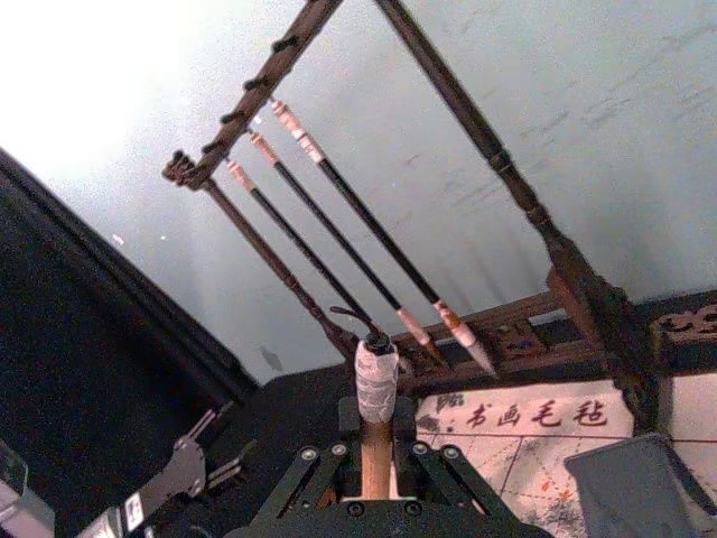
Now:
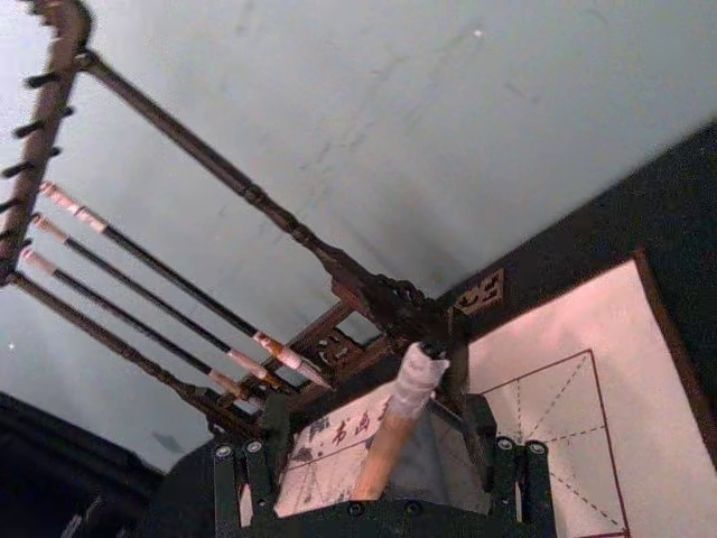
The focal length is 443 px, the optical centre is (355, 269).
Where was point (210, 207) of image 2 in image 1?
[398, 154]
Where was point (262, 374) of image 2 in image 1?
[424, 341]
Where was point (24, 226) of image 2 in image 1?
[234, 139]
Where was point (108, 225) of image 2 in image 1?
[324, 158]
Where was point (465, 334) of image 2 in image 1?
[670, 364]
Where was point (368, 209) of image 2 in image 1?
[581, 194]
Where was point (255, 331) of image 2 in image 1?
[438, 298]
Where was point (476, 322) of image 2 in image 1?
[689, 354]
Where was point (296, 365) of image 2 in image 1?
[468, 344]
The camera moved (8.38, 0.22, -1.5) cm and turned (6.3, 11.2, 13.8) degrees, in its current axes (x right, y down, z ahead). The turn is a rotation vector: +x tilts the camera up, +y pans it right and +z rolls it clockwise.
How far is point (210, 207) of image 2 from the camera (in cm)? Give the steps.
Same point in image 1: (398, 154)
Lens distortion: small
With the camera's turn undone = (398, 154) rotated by (-6.3, -11.2, -13.8) degrees = (289, 207)
Disparity in x = 289 - 210 = 79 px
Pixels from centre = 289 - 355 = -66 px
Depth = (focal length * move right - pixels from centre * move ahead) / disparity = (443 * 8.38 - (-66) * (-1.5)) / 79 = (3712.34 - 99) / 79 = 3613.34 / 79 = 45.7 cm
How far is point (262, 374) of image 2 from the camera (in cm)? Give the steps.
Same point in image 1: (424, 341)
Lens distortion: small
With the camera's turn undone = (424, 341) rotated by (-6.3, -11.2, -13.8) degrees = (359, 382)
Disparity in x = 359 - 262 = 97 px
Pixels from centre = 359 - 355 = 4 px
Depth = (focal length * move right - pixels from centre * move ahead) / disparity = (443 * 8.38 - 4 * (-1.5)) / 97 = (3712.34 - (-6)) / 97 = 3718.34 / 97 = 38.3 cm
